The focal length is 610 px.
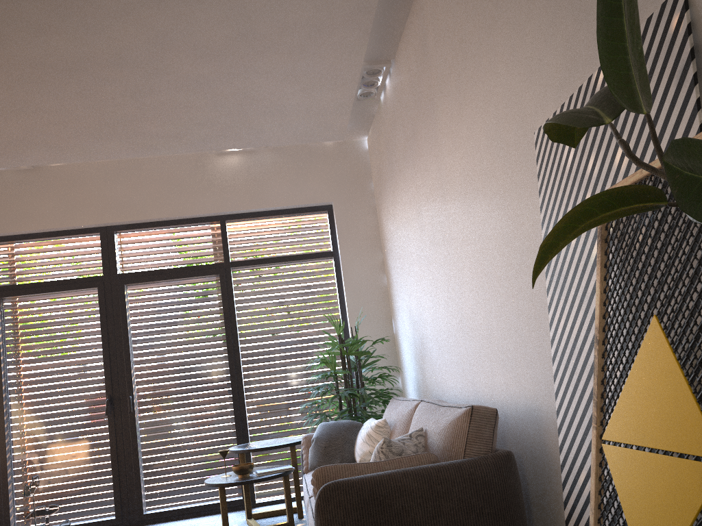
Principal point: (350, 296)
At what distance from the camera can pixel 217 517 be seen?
5589 mm

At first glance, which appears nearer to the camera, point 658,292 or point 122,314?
point 658,292

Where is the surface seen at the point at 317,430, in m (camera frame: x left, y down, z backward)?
(0.25, 1.00, -4.51)

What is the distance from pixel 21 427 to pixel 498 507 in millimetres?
4921

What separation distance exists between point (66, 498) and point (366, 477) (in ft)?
14.1

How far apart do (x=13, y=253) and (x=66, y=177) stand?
92 centimetres

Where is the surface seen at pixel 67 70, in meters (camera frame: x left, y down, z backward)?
(1.93, -1.54, -4.13)

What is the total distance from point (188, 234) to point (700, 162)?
5.87 m

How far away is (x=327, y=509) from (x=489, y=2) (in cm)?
242

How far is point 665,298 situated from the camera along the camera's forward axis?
159cm

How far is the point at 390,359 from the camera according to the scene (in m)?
6.07

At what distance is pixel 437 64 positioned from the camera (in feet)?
12.2

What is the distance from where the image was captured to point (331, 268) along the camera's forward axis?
632 cm

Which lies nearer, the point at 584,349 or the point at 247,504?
the point at 584,349

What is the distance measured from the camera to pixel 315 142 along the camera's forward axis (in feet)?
20.6

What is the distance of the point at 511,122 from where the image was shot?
275cm

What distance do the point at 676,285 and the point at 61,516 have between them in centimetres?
585

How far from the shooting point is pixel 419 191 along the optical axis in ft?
14.8

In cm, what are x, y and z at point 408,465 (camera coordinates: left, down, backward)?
(-26, 77, -277)

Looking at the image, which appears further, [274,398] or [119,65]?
[274,398]

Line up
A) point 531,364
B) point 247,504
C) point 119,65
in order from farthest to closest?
point 247,504
point 119,65
point 531,364

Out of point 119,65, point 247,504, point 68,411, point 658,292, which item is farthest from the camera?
point 68,411

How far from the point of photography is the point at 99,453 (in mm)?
5812
